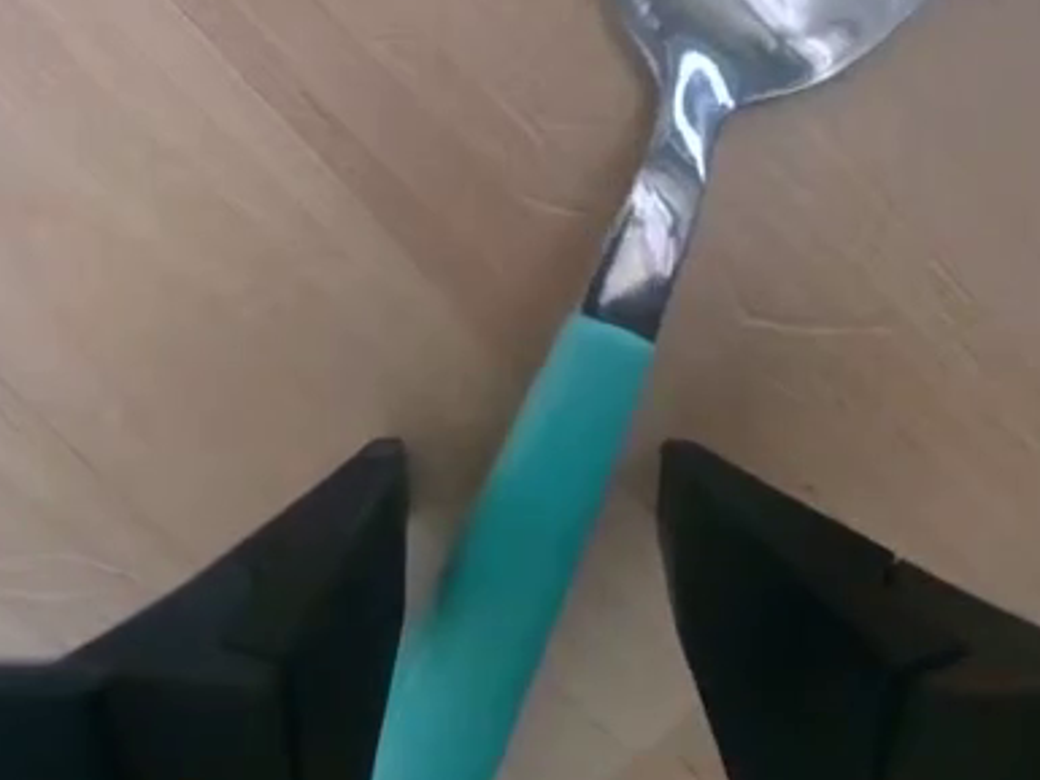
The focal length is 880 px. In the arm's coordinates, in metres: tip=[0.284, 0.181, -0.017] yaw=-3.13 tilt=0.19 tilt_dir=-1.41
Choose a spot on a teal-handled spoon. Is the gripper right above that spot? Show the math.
Teal-handled spoon: pixel (676, 203)
Spot straight below the gripper: (542, 482)
Gap right in the picture ≈ 0.013 m
Gap up in the picture ≈ 0.035 m
Picture right, in the arm's axes = (cos(yaw), sin(yaw)) = (cos(-3.13), sin(-3.13)) = (-1.000, -0.012)
Picture up, in the arm's axes = (-sin(yaw), cos(yaw)) = (0.012, -1.000)
Move = gap right × picture right + gap up × picture up = 0.013 × (-1.000, -0.012) + 0.035 × (0.012, -1.000) = (-0.013, -0.035) m
Goal = tip + move = (0.284, 0.181) + (-0.013, -0.035) = (0.271, 0.146) m
Length of the move = √((-0.013)² + (-0.035)²) = 0.037 m
Lined up (within 0.02 m)? 0.037 ≥ 0.02, so no
